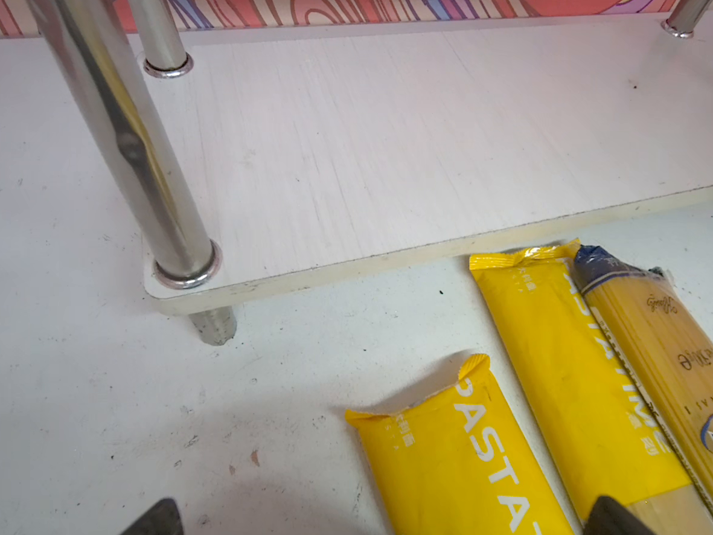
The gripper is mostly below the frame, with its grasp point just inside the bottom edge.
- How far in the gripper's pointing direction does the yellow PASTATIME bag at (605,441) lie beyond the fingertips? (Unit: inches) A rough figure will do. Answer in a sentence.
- The axial distance from the jaws to the yellow PASTATIME bag at (605,441) is 4 in.
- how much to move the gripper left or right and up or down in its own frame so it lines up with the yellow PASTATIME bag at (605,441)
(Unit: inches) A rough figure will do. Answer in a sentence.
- The alignment correction needed for the yellow PASTATIME bag at (605,441) in the gripper's own frame is 5 in to the right and 3 in down.
